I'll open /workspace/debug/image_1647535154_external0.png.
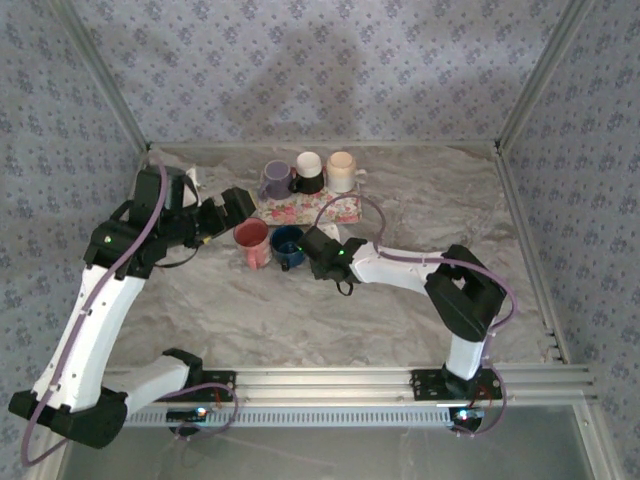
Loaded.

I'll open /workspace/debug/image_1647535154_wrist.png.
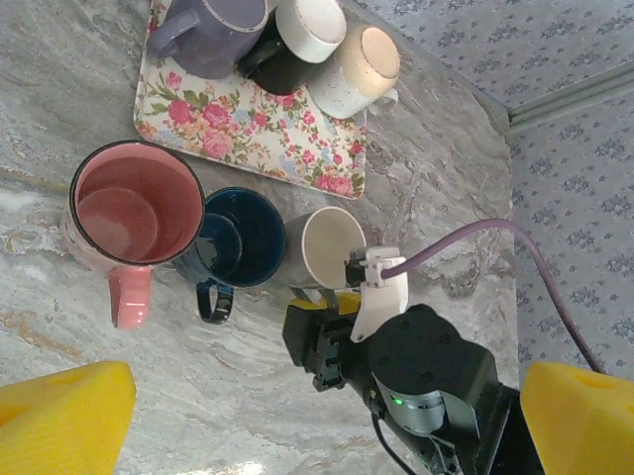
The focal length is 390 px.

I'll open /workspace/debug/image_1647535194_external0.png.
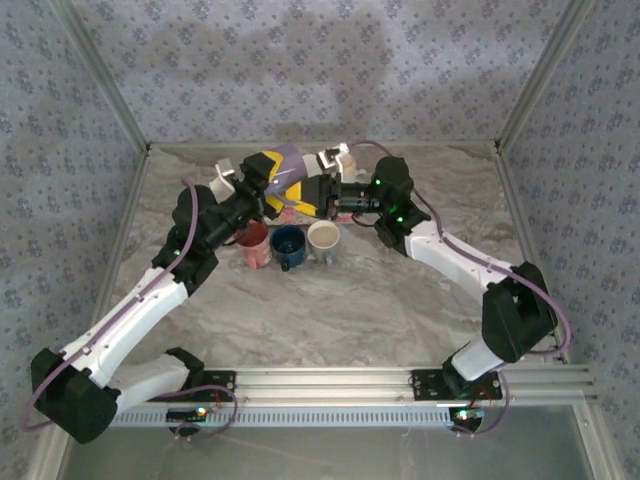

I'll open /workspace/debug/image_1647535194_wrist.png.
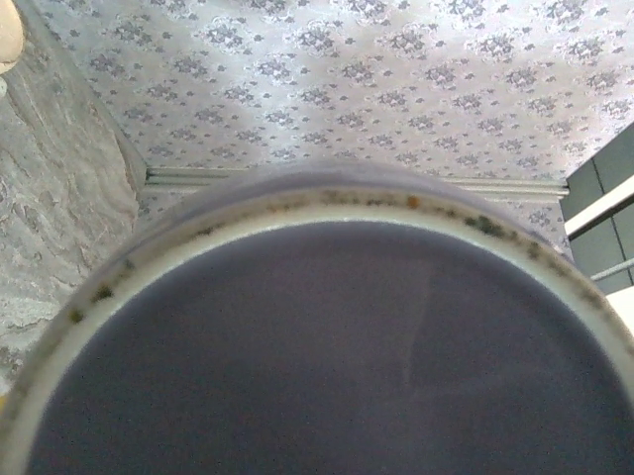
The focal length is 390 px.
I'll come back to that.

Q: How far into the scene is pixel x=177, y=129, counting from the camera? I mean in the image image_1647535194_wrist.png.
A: About 74.2 cm from the camera.
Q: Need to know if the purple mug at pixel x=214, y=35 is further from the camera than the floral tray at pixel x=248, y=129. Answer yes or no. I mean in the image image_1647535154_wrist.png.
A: no
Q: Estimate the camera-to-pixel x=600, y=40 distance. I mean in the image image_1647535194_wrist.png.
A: I'd say 54.2 cm.
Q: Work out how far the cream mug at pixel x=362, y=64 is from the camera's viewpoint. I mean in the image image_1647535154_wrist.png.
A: I'd say 44.9 cm.
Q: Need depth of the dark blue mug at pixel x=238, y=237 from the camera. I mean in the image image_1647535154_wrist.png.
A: About 41.9 cm from the camera.
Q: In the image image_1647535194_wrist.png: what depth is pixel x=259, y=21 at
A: 52.4 cm.
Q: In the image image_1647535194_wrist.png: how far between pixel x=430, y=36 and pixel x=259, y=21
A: Roughly 23.9 cm.
